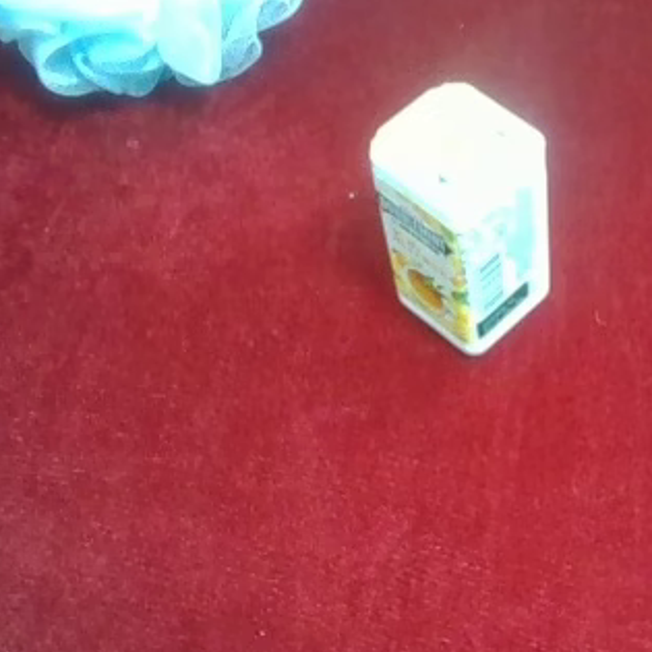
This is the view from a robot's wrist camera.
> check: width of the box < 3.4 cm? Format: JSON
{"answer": false}
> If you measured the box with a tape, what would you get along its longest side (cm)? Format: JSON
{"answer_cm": 8.8}
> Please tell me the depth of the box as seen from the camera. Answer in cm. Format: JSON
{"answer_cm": 37.9}
